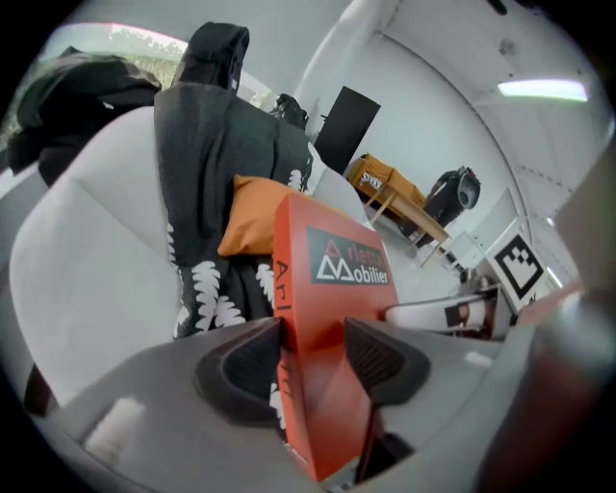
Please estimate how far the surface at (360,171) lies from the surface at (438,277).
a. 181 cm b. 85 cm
a.
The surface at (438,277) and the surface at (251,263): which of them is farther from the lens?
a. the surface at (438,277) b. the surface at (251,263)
a.
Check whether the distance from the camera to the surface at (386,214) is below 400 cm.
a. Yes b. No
a.
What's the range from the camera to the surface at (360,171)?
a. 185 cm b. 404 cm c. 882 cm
a.
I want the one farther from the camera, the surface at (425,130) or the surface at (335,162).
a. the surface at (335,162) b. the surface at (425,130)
b.
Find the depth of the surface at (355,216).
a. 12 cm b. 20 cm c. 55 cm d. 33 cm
c.
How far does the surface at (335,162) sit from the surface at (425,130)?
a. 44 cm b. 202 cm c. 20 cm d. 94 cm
b.
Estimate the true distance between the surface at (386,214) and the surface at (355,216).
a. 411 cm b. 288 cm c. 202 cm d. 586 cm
c.
